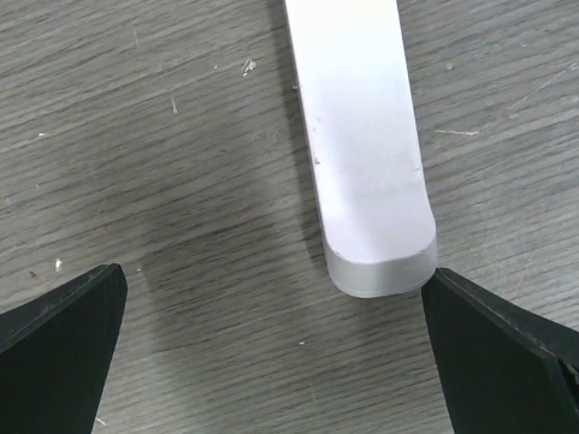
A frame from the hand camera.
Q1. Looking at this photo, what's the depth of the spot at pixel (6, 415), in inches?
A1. Its depth is about 3.4 in.

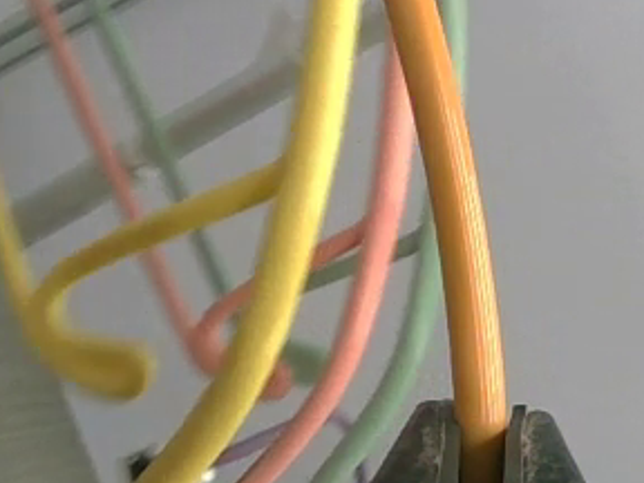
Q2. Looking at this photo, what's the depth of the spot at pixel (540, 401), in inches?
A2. Its depth is about 29.4 in.

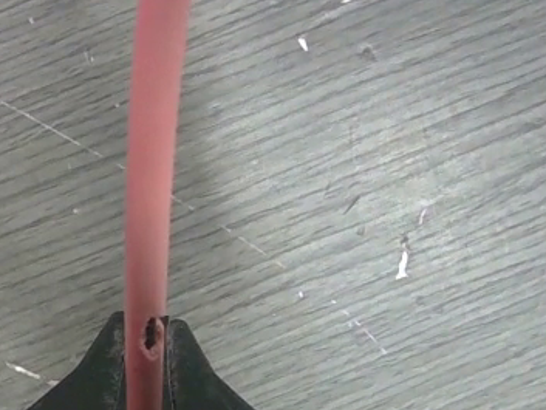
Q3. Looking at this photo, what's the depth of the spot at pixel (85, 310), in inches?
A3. Its depth is about 6.0 in.

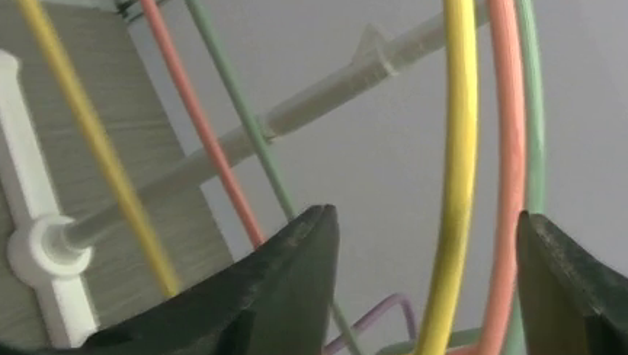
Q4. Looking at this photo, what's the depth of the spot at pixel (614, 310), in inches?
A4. Its depth is about 3.1 in.

